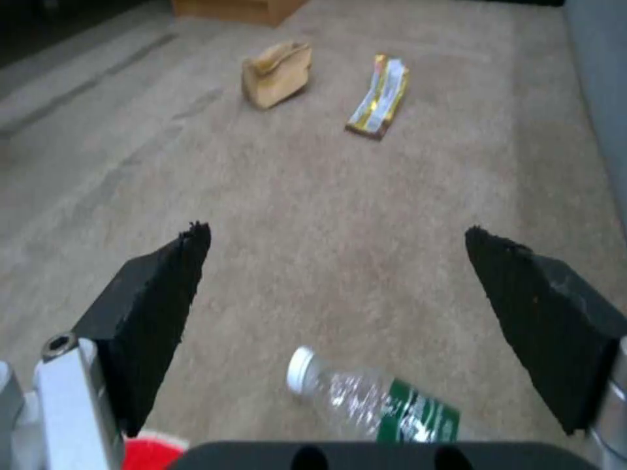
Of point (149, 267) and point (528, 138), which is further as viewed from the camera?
point (528, 138)

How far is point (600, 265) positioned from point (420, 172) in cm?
25.1

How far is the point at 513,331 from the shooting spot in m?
0.101

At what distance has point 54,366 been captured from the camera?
6.1cm

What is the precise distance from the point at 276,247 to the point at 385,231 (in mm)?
155

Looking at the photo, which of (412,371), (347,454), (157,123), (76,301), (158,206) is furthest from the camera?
(157,123)

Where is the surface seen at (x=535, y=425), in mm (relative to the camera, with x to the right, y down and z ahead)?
(206, 133, 295)

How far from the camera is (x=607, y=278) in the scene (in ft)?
1.277

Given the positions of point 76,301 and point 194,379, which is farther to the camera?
point 76,301

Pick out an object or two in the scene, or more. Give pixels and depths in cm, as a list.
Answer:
- bottle (372, 401): 26.3 cm

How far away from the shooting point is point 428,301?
38.1 cm

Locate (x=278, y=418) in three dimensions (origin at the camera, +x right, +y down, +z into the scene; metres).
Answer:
(-0.035, 0.133, 0.307)

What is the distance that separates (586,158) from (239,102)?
2.181ft

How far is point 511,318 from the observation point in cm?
10.1

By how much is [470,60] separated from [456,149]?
347 millimetres

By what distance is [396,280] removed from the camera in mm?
401

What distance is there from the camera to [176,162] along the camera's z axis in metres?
0.580

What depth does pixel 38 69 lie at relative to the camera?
2.875 ft
